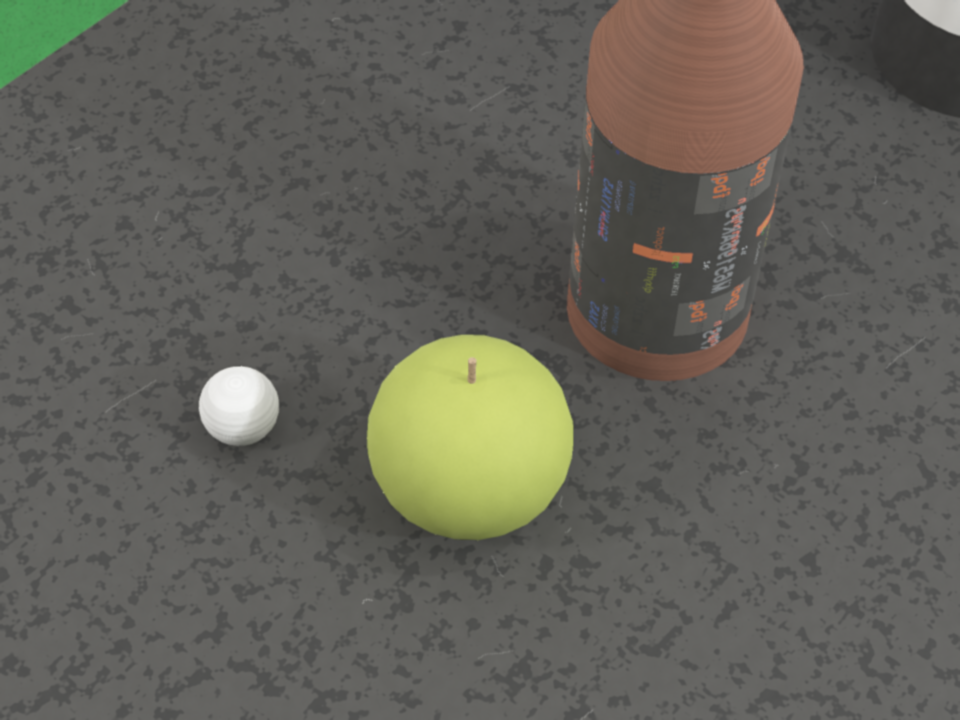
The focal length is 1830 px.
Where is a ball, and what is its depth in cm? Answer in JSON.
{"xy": [239, 406], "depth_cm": 59.4}
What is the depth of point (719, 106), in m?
0.534
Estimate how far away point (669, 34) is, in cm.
52.8
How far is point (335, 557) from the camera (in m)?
0.588
